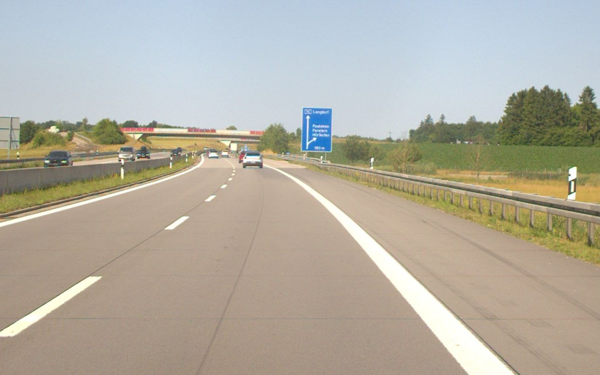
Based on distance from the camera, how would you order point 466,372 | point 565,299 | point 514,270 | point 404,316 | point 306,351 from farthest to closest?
point 514,270 > point 565,299 > point 404,316 > point 306,351 > point 466,372

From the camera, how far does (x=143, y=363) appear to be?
35.9 ft

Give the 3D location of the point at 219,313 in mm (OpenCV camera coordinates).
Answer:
(-757, 1177, 14308)

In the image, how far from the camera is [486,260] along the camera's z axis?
21.3 meters

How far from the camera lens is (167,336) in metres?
12.5

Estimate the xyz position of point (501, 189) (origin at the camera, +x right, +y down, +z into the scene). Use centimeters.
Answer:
(479, 3, 3615)

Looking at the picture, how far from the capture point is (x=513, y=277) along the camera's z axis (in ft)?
61.0

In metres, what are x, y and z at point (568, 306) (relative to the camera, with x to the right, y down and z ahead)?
(2.66, 1.17, 15.10)

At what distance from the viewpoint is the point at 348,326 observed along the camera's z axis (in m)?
13.4

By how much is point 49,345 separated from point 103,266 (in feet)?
26.2

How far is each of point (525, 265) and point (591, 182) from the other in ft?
18.8

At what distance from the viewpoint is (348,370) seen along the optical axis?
10.6m

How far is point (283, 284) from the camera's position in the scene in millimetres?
17439

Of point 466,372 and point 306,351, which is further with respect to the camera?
point 306,351

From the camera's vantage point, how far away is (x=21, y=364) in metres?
11.0

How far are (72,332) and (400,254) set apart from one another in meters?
10.4

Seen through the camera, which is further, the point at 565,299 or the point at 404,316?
the point at 565,299

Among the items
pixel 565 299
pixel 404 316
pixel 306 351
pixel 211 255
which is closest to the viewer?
pixel 306 351

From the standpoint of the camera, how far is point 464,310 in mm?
14678

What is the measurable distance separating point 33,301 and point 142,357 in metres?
4.46

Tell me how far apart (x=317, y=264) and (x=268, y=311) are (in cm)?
581

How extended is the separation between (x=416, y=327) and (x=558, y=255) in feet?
30.7

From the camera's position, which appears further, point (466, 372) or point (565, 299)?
point (565, 299)
